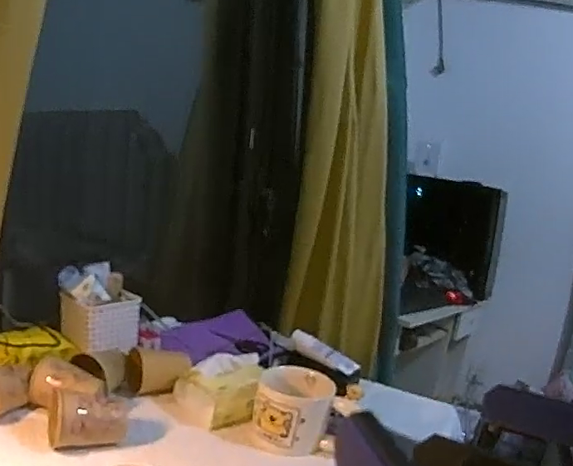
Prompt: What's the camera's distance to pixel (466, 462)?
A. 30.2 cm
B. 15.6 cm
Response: B

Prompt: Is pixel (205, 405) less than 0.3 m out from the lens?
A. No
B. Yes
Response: A

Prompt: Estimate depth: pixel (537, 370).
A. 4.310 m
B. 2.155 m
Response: B

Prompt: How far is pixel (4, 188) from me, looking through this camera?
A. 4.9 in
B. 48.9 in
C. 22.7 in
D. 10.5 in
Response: C

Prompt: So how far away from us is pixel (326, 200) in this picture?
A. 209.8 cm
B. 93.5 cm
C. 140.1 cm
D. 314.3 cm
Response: C

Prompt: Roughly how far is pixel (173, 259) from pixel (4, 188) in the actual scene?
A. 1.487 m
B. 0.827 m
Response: B

